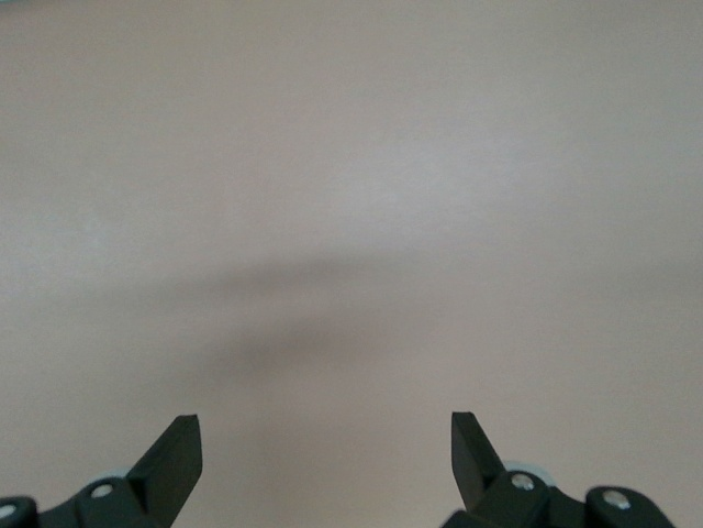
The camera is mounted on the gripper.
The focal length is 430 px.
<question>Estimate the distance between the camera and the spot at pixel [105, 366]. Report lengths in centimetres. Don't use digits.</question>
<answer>Fifty-three centimetres</answer>
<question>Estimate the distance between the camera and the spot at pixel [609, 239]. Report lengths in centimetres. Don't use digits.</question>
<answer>Fifty centimetres</answer>
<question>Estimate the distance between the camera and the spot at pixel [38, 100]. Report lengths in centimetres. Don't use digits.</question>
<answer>Fifty centimetres</answer>
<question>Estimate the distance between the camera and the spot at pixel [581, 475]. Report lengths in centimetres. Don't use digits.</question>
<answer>Fifty-two centimetres</answer>
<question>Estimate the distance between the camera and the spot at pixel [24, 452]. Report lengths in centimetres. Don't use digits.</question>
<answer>Fifty-four centimetres</answer>
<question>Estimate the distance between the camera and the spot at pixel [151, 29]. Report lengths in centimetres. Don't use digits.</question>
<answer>Forty-nine centimetres</answer>
